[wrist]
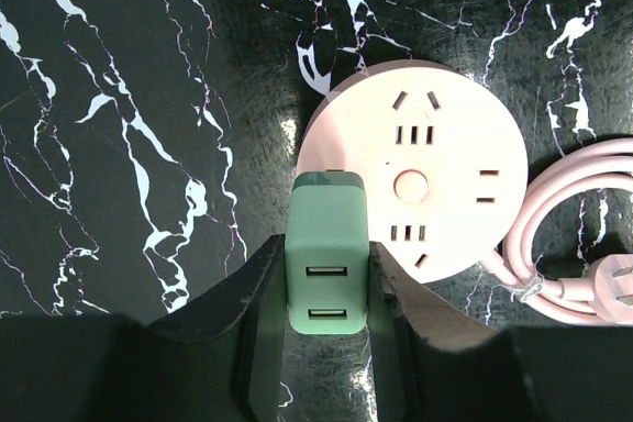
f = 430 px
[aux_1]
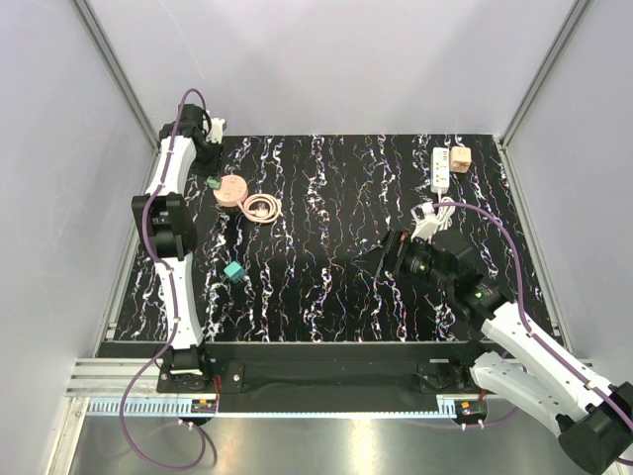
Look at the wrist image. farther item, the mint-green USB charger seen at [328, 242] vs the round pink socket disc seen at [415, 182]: round pink socket disc
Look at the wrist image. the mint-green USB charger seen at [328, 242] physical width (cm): 2.4
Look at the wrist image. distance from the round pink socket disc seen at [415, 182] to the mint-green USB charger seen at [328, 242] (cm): 7.0
